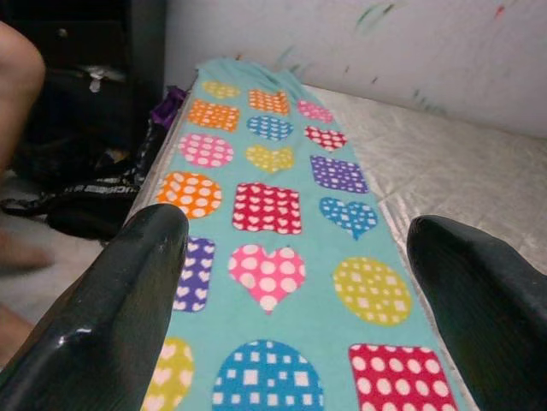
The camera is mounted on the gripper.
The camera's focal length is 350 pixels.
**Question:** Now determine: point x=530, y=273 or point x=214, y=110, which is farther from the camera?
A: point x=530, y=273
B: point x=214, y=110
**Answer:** B: point x=214, y=110

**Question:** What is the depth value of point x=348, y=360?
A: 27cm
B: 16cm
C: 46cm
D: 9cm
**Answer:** C: 46cm

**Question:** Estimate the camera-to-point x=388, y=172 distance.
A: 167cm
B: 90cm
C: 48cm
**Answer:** B: 90cm

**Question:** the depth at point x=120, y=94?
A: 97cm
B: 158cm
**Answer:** A: 97cm

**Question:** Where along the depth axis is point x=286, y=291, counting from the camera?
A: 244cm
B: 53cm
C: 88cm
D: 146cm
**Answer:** B: 53cm

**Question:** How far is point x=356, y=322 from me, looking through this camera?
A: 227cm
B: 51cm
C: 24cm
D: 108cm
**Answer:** B: 51cm

